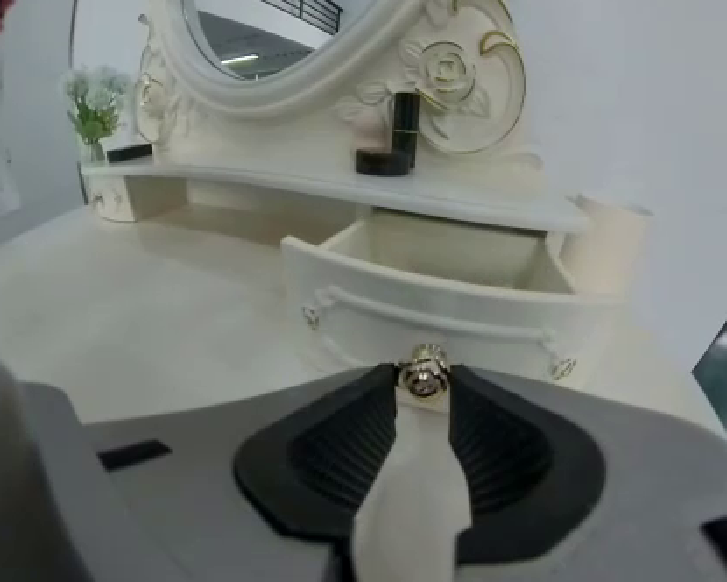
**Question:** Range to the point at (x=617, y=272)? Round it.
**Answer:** 7 inches or so.

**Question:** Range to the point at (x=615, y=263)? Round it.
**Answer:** 7 inches or so.

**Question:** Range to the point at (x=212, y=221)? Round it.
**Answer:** 14 inches or so.

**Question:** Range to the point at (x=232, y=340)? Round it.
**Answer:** 8 inches or so.

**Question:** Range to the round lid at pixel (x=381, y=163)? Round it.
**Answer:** 8 inches or so.

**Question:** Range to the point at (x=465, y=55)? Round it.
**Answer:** 7 inches or so.

